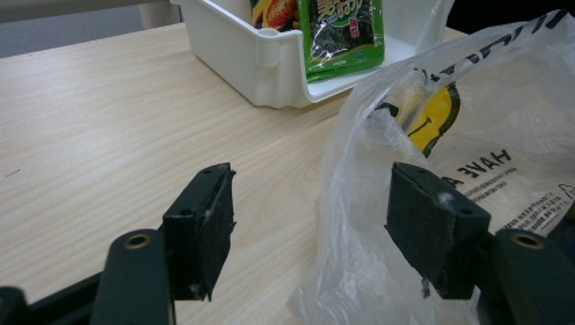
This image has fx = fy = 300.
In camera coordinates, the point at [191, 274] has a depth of 6.9 centimetres.
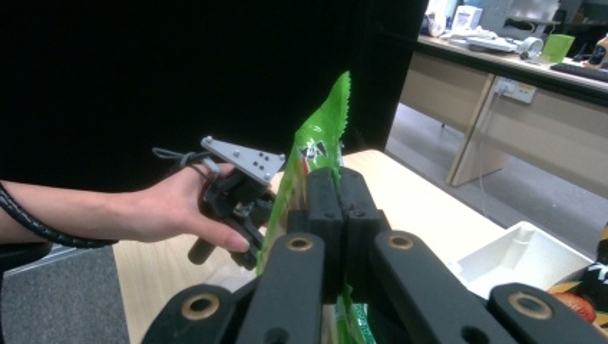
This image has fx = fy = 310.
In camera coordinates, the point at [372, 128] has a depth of 161.6 centimetres.
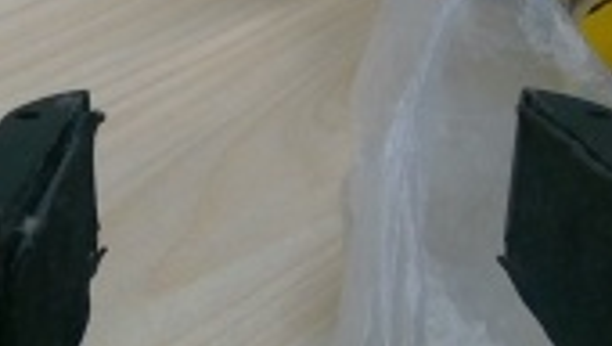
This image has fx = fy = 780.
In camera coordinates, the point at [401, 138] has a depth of 12.9 centimetres.
